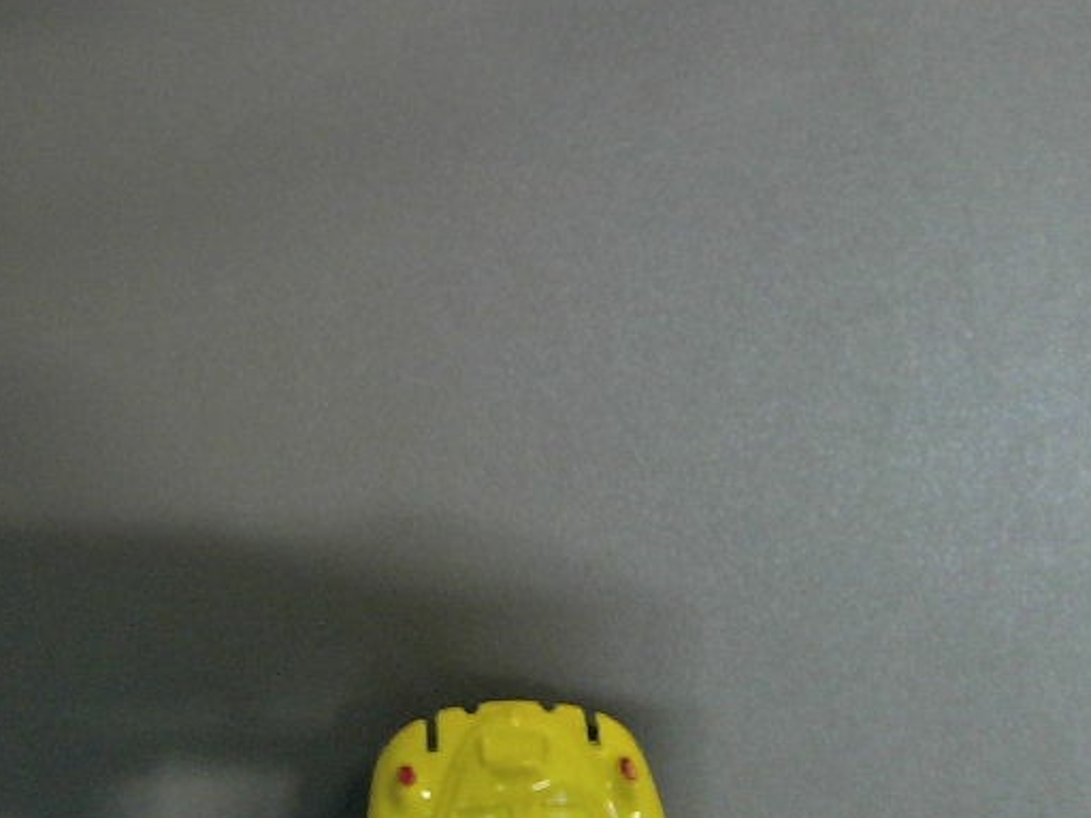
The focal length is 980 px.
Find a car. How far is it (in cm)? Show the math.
Location: (499, 772)
Edge pixels: (373, 773), (650, 773)
Apparent size = 650 − 373 = 277 px
Real size ≈ 4.3 cm
Distance = focal length × real size / apparent size = 980 × 4.3 / 277 = 15.2 cm
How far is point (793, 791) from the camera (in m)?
0.168
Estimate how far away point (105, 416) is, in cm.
15.7
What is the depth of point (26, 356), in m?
0.156
